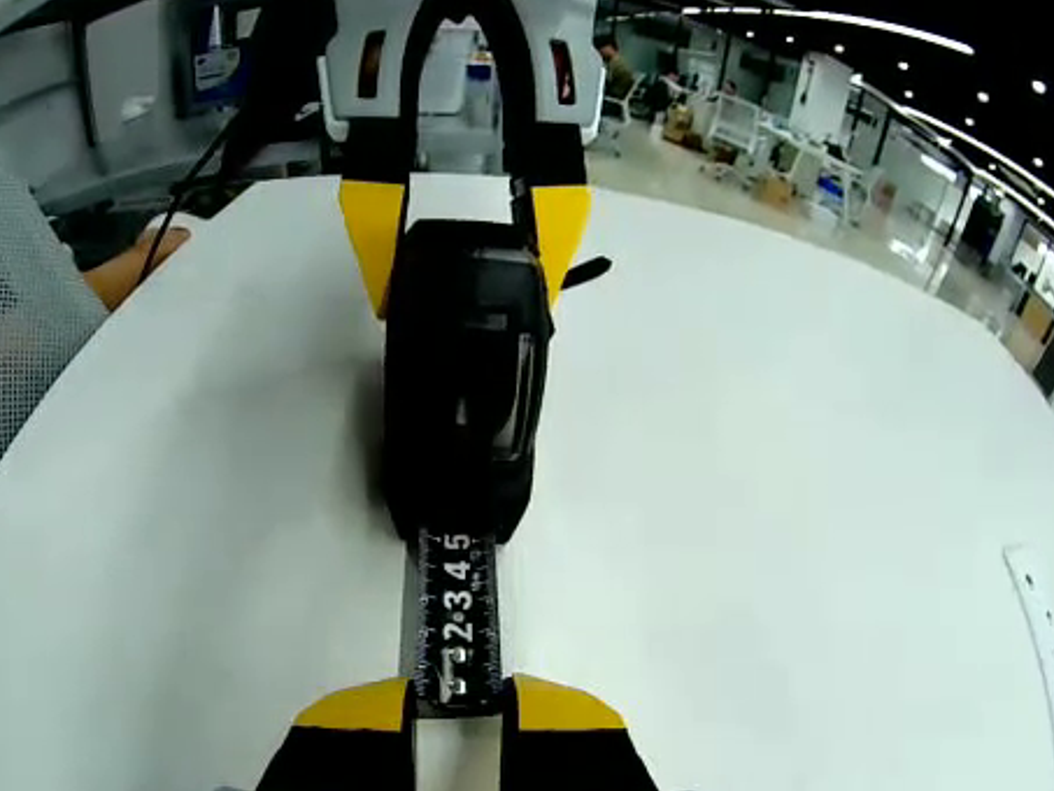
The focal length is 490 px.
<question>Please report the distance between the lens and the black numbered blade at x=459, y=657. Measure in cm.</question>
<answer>12</answer>
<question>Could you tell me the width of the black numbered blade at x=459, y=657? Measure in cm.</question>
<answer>2</answer>
